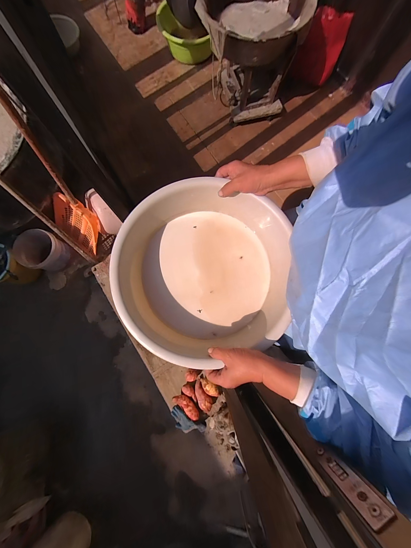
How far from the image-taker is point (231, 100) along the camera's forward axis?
1454 mm

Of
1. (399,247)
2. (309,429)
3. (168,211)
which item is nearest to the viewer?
(399,247)

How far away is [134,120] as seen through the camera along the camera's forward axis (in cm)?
144.1

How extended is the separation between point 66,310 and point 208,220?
1.600 meters

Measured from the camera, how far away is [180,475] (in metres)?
1.293

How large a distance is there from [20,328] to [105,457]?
1.088m

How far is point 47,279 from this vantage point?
1.580 metres

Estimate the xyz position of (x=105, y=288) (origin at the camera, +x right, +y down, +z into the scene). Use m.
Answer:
(-0.684, 0.098, 1.427)

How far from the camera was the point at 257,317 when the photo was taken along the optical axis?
1.531ft

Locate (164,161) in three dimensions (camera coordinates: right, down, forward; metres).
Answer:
(-0.279, -0.758, 1.412)

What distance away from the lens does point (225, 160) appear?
148.2 centimetres

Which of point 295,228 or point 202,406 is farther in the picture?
point 202,406

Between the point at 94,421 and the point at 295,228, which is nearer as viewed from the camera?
the point at 295,228

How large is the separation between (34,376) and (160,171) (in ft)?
5.765

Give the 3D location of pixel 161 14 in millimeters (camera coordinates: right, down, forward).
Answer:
(-332, -1944, 1564)

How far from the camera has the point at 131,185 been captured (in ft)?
4.377

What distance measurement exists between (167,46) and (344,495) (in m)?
2.650

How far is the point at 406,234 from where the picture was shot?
168 millimetres

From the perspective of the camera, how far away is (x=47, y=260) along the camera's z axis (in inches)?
55.07

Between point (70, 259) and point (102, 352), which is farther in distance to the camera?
point (70, 259)

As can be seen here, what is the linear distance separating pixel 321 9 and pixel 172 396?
9.099 ft

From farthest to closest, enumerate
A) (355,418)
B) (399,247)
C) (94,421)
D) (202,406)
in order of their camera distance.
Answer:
(94,421) → (202,406) → (355,418) → (399,247)

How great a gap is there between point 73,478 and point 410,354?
1.854 m
